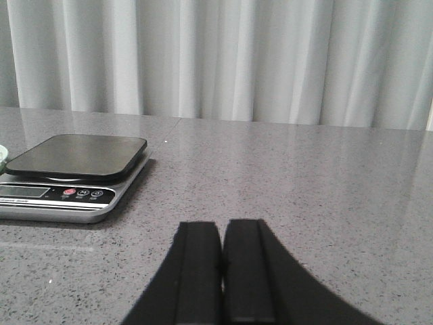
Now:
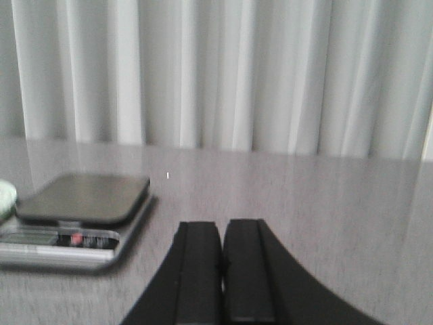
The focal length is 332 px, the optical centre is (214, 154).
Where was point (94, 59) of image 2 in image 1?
[89, 24]
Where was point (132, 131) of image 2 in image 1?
[130, 101]
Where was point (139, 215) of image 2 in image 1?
[135, 173]
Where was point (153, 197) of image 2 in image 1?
[150, 159]
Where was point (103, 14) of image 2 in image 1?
out of view
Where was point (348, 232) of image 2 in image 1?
[352, 192]
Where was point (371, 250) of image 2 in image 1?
[376, 208]
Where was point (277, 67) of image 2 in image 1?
[279, 32]
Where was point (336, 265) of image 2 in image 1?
[340, 220]
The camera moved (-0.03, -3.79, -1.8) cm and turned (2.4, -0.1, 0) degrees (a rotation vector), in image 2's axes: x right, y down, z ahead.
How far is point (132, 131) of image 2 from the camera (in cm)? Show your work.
In image 1: (130, 101)
Lens distortion: small
With the camera's turn undone = (130, 101) rotated by (-2.4, 0.1, 0) degrees = (131, 115)
Disparity in y = 115 - 131 = -16 px
Pixels from centre = 115 - 154 = -39 px
Depth = (focal length · move down - pixels from centre · move ahead) / disparity = (332 · (-3.79) - (-39) · (-1.8)) / (-16) = (-1258.28 - 70.2) / (-16) = -1328.48 / (-16) = 83.0 cm
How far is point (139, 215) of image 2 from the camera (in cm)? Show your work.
In image 1: (135, 173)
Lens distortion: small
With the camera's turn undone = (135, 173) rotated by (-2.4, 0.1, 0) degrees = (135, 187)
Disparity in y = 187 - 215 = -28 px
Pixels from centre = 187 - 154 = 33 px
Depth = (focal length · move down - pixels from centre · move ahead) / disparity = (332 · (-3.79) - 33 · (-1.8)) / (-28) = (-1258.28 - (-59.4)) / (-28) = -1198.88 / (-28) = 42.8 cm
